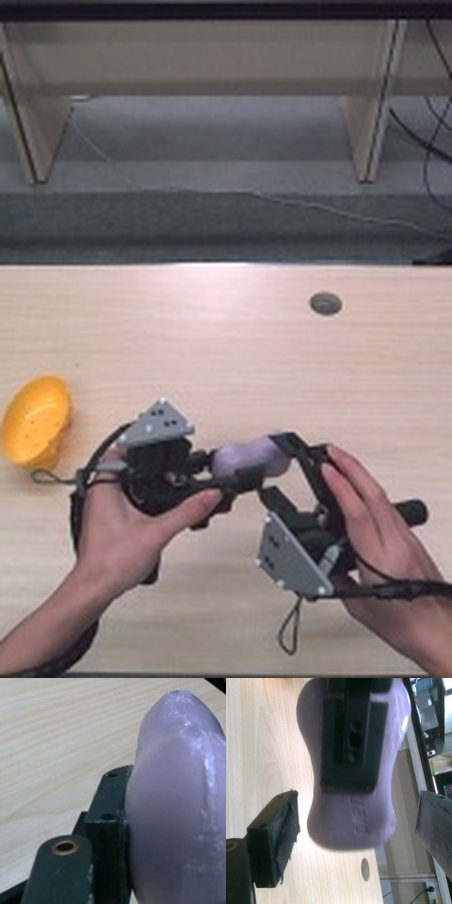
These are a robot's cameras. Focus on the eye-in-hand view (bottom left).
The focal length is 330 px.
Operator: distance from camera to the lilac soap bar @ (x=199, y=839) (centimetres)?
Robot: I'd estimate 6.2 centimetres.
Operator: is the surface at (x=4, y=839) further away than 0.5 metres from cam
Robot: no
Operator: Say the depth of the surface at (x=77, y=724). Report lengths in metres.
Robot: I'd say 0.345 metres.
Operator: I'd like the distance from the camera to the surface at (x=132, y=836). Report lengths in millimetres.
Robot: 77 millimetres.
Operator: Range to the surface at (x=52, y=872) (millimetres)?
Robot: Maybe 65 millimetres.
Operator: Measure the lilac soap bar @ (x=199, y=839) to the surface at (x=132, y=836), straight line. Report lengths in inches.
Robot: ~0.8 inches
